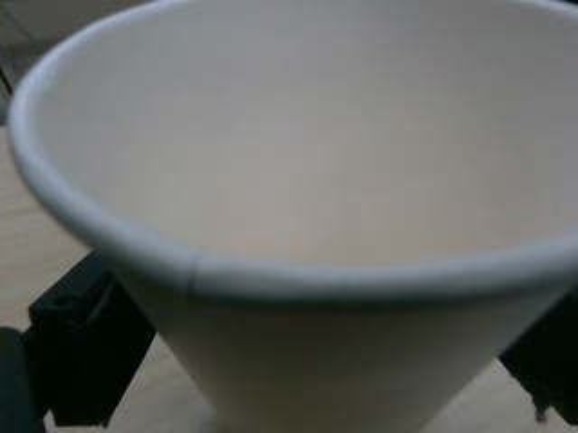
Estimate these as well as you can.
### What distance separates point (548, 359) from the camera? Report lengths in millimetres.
72 mm

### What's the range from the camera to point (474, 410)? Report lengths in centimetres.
12.4 cm

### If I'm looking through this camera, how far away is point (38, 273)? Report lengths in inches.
6.6 in

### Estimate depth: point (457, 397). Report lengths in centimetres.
12.8 cm

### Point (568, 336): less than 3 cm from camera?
no

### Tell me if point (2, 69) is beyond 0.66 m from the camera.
yes

